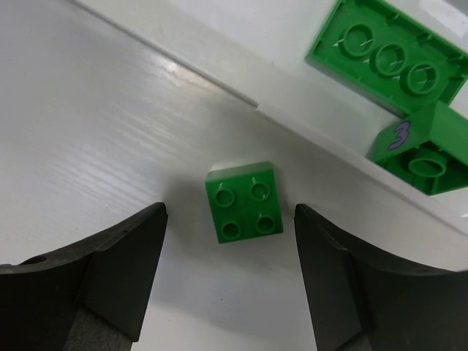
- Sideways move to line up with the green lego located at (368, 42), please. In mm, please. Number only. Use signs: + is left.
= -58
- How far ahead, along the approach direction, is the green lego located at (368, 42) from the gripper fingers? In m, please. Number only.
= 0.036
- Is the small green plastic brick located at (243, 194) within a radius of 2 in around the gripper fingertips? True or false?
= True.
